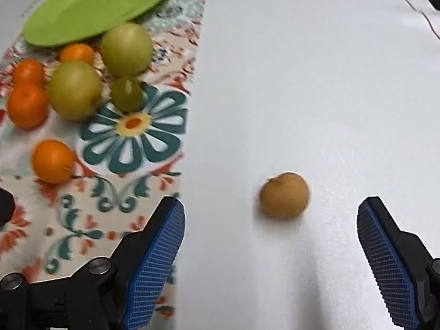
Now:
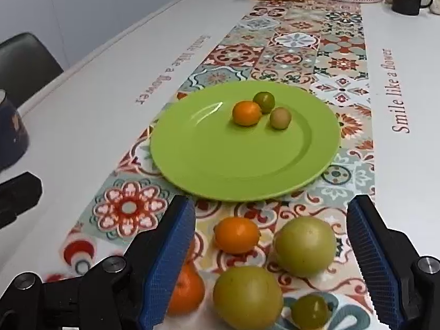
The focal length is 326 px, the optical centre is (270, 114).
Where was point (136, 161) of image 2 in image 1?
[15, 51]
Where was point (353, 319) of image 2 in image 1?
[169, 102]
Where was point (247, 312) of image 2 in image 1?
[65, 90]
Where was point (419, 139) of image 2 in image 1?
out of view
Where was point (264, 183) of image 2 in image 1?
[104, 25]
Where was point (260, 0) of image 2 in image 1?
out of view
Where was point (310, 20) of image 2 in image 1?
out of view
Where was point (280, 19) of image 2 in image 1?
out of view
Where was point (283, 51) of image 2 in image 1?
out of view
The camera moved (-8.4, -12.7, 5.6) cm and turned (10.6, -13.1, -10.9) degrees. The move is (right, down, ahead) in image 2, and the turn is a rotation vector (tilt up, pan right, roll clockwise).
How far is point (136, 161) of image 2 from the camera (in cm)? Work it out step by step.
In image 1: (15, 51)
Lens distortion: too large to triangulate
Depth by eye ≈ 35.6 cm
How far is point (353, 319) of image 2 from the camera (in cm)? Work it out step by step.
In image 1: (169, 102)
Lens distortion: too large to triangulate
Depth by eye ≈ 20.5 cm
